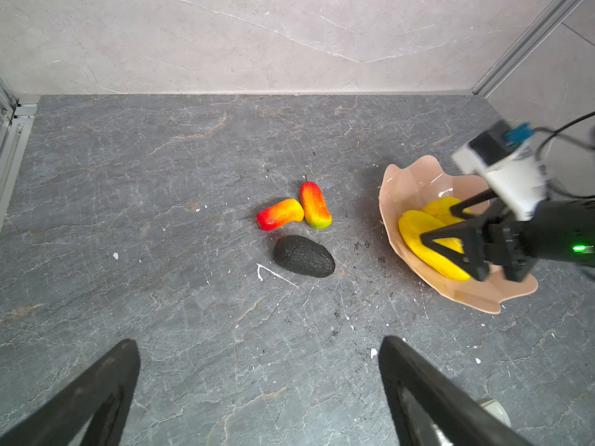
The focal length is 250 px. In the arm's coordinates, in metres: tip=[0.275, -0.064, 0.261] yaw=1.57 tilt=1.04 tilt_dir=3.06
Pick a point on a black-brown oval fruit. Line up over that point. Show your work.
Black-brown oval fruit: at (301, 256)
Spot straight below the gripper: (231, 377)
Error right in the picture: about 0.089 m
Error up in the picture: about 0.134 m
Picture right, in the arm's axes = (cos(yaw), sin(yaw)) = (cos(1.57), sin(1.57)) = (0.001, 1.000)
Picture up, in the arm's axes = (-sin(yaw), cos(yaw)) = (-1.000, 0.001)
Move = error right * picture right + error up * picture up = 0.089 * (0.001, 1.000) + 0.134 * (-1.000, 0.001) = (-0.134, 0.089) m
Goal = tip + move = (0.275, -0.064) + (-0.134, 0.089) = (0.141, 0.025) m
Distance to move = sqrt((-0.134)^2 + 0.089^2) = 0.161 m
Lined up before the move (within 0.02 m)? 0.161 >= 0.02, so no
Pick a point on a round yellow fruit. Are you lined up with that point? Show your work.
Round yellow fruit: at (415, 222)
Spot straight below the gripper: (231, 377)
Error right in the picture: about 0.276 m
Error up in the picture: about 0.192 m
Picture right, in the arm's axes = (cos(yaw), sin(yaw)) = (cos(1.57), sin(1.57)) = (0.001, 1.000)
Picture up, in the arm's axes = (-sin(yaw), cos(yaw)) = (-1.000, 0.001)
Move = error right * picture right + error up * picture up = 0.276 * (0.001, 1.000) + 0.192 * (-1.000, 0.001) = (-0.192, 0.276) m
Goal = tip + move = (0.275, -0.064) + (-0.192, 0.276) = (0.083, 0.212) m
Distance to move = sqrt((-0.192)^2 + 0.276^2) = 0.336 m
Lined up (within 0.02 m)? 0.336 >= 0.02, so no
